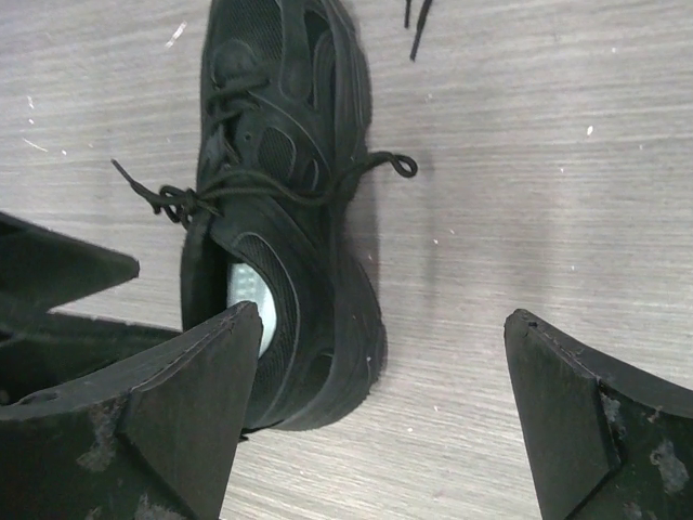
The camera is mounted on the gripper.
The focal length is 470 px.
Q: What's the z-distance of the spot at pixel (415, 89) from the camera?
A: The depth of the spot at pixel (415, 89) is 0.282 metres.
Q: What's the depth to the spot at pixel (235, 119)?
A: The estimated depth of the spot at pixel (235, 119) from the camera is 0.253 metres.
Q: what is distance of the spot at pixel (328, 259) to the camera
A: The distance from the camera to the spot at pixel (328, 259) is 0.244 metres.
Q: the camera and the spot at pixel (495, 68) more than 0.6 metres apart? (Y/N)
A: N
Q: What's the z-distance of the spot at pixel (650, 343) from the camera?
A: The spot at pixel (650, 343) has a depth from the camera of 0.227 metres.
